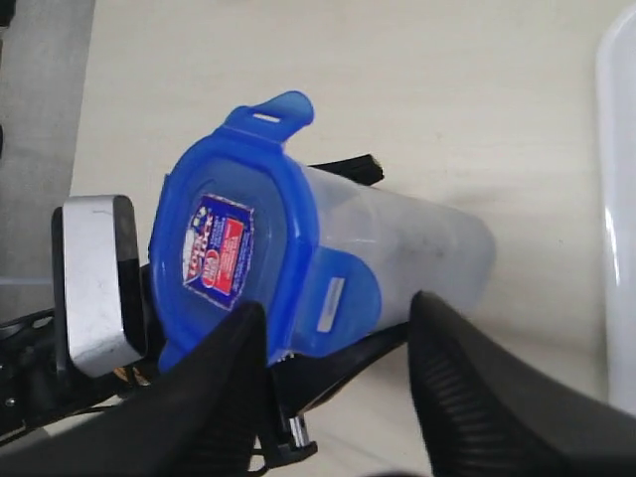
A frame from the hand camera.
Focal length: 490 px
(1) Could you estimate how far the surface at (58, 39) is from the camera?
Solution: 83.1 inches.
(2) whats closer to the camera the surface at (235, 324) or the surface at (607, 164)
Solution: The surface at (235, 324).
(3) Camera distance of the surface at (587, 196)?
Solution: 10.6 inches.
(4) I need to know: is the surface at (71, 240) nearer the camera than the surface at (45, 110) is? Reply YES or NO.
Solution: YES.
(5) Can you tell how far the surface at (282, 401) is from the camera?
Solution: 9.6 inches.
